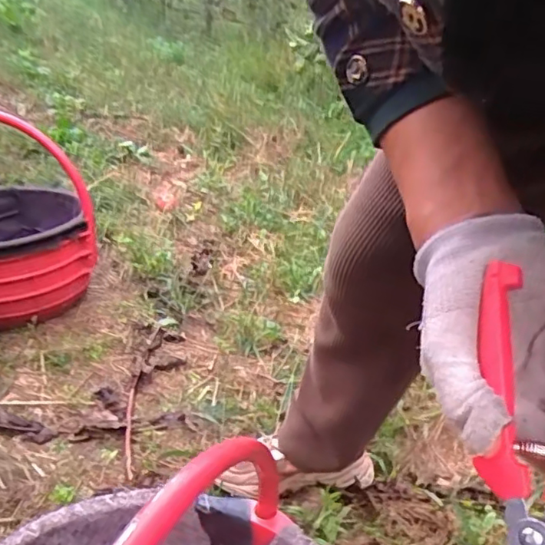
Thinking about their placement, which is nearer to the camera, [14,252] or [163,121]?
[14,252]

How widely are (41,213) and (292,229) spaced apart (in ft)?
2.161

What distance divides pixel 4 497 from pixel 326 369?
491 mm

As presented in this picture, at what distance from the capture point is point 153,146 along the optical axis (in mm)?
2445

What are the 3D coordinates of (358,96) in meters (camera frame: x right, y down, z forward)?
(0.050, -0.101, 0.352)

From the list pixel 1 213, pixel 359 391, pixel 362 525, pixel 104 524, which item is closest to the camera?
pixel 104 524

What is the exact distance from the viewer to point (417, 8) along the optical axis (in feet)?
0.733

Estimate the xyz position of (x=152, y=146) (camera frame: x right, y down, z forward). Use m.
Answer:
(-0.501, -0.511, 2.448)

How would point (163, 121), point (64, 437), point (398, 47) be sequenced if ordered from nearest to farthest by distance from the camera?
1. point (398, 47)
2. point (64, 437)
3. point (163, 121)

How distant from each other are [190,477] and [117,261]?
1.206 metres

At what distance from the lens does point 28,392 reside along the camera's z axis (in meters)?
0.959

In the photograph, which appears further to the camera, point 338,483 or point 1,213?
point 1,213

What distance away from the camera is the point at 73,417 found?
0.900 meters

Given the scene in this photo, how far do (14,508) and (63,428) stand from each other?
163 mm

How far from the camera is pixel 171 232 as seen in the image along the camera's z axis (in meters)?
1.627

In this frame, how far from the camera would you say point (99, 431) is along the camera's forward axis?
0.885 metres

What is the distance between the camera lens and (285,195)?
73.61 inches

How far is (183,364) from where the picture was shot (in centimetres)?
107.6

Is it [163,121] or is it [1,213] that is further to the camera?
[163,121]

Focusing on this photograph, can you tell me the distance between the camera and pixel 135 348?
109.6cm

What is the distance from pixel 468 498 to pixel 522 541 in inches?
26.63

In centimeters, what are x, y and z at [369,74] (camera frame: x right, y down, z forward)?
(5.4, -10.9, 34.2)

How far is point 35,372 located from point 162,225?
28.35 inches
